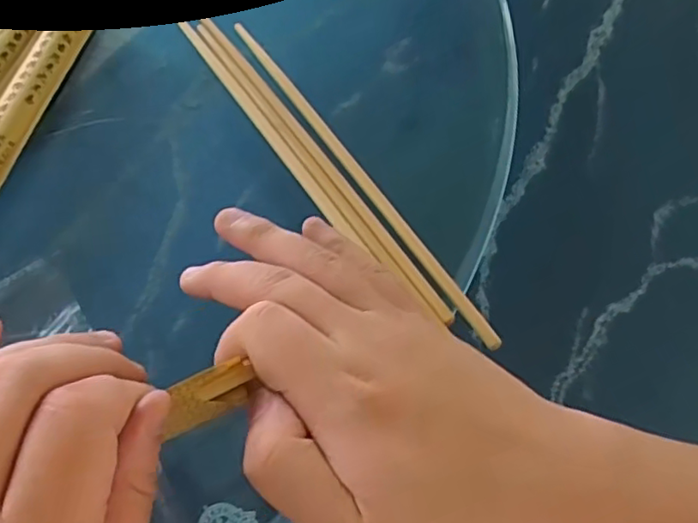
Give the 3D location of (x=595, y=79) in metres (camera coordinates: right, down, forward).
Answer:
(0.184, -0.136, 0.463)

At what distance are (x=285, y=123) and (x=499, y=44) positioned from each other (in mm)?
170

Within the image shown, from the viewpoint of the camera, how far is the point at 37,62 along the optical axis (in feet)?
1.18

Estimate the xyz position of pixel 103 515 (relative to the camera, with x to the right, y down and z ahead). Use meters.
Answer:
(-0.067, 0.069, 0.168)

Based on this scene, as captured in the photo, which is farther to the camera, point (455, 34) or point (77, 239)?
point (455, 34)

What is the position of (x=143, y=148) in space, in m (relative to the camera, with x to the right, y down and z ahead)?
(-0.123, -0.068, 0.372)

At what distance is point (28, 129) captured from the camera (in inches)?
13.40

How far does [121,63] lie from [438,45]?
21.7 centimetres

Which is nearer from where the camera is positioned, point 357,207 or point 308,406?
point 308,406

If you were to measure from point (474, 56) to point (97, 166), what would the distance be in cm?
25.7

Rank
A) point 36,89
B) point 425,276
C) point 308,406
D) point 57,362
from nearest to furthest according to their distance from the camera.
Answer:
point 57,362 → point 308,406 → point 425,276 → point 36,89

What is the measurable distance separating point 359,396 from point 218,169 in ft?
0.75

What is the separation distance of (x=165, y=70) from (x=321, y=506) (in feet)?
1.03

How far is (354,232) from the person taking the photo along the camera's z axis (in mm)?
321

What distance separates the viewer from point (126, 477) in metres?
0.18

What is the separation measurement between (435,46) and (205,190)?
7.85 inches

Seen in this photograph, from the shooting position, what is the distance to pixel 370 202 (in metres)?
0.33

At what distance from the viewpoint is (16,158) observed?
0.33 metres

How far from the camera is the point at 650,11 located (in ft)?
1.69

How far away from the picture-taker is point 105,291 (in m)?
0.33

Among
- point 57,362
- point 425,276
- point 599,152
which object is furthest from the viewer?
point 599,152

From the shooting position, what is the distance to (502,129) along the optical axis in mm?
383

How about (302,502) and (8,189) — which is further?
(8,189)
